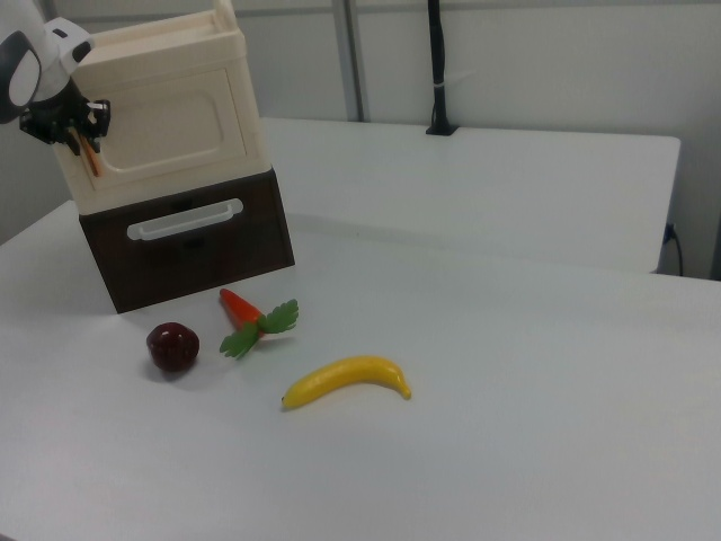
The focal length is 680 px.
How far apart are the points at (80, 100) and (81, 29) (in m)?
0.101
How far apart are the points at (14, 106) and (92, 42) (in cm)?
19.2
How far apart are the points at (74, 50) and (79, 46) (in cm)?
0.9
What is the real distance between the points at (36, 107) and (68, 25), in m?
0.122
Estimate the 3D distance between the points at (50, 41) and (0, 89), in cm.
13.6
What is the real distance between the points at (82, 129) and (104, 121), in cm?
3.5
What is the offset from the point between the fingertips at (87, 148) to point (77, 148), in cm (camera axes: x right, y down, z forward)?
-1.4, 0.1, -0.7
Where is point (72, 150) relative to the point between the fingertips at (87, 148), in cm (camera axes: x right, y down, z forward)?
-1.5, 0.7, -2.0
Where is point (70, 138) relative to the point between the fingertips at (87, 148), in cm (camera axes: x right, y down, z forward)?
-1.4, -1.0, -3.3
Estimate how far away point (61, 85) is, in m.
0.933
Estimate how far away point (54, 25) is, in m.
0.945
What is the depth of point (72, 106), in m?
0.983
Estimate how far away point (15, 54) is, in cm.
80.4
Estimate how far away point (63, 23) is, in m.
0.951
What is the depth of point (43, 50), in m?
0.879
